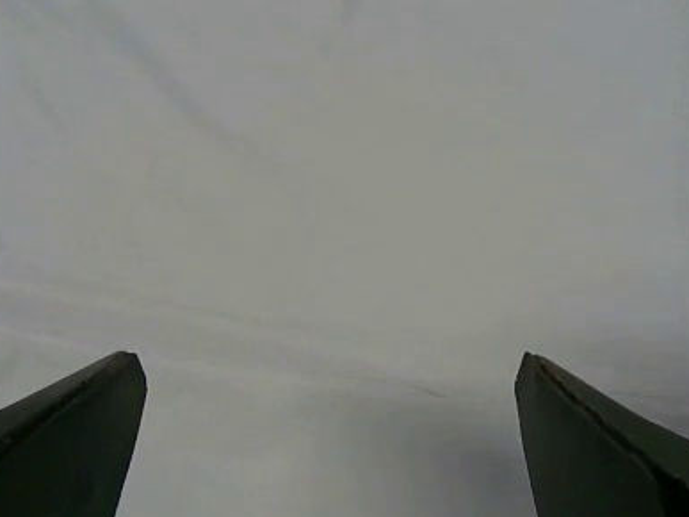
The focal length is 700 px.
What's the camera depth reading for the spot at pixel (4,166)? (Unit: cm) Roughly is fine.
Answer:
That's 35 cm.
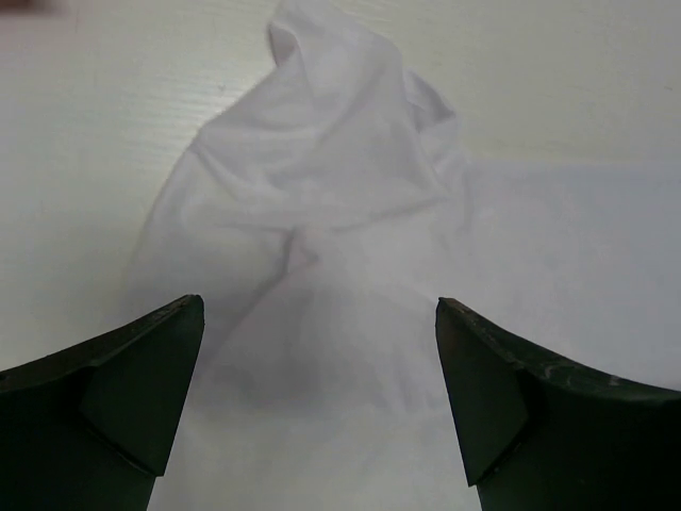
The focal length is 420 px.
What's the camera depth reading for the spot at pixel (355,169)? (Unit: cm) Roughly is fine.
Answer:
That's 27 cm.
